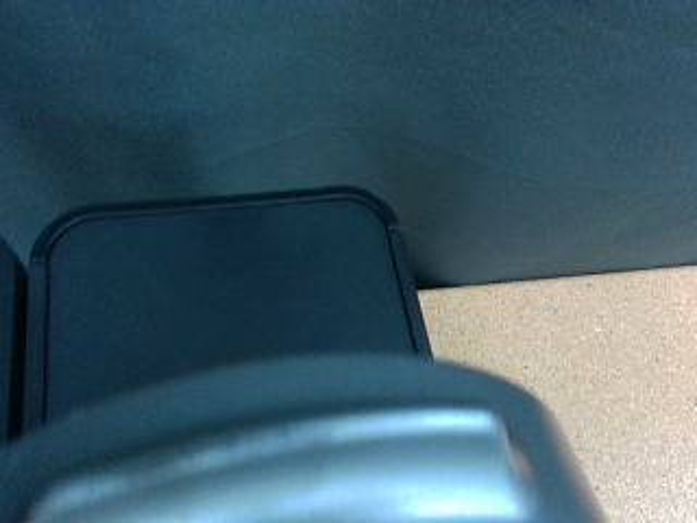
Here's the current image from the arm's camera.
Input: Please verify whether the lens is less than 0.13m from pixel (282, 66). Write 1 for yes and 0 for no.
Output: 0
Input: Order pixel (584, 49) and pixel (201, 447) by distance to the camera: which is closest?
Output: pixel (201, 447)
Input: Which one is less deep in the scene, pixel (107, 64) or pixel (549, 251)?
Output: pixel (107, 64)
Input: how far away is pixel (33, 157) from the camera in this shot
Report lengths in meters. Digits only.
Output: 0.349
Input: how far between pixel (549, 251) and pixel (201, 447)
Report lengths in meters. Digits only.
Output: 0.480
Input: From where this photo was taken, how far away is pixel (347, 495)? Report lengths in meters. Digits only.
Output: 0.070
Input: Not the pixel distance, the real one: how far is pixel (347, 495) from pixel (33, 157)? Report lengths in meters. Digits only.
Output: 0.335
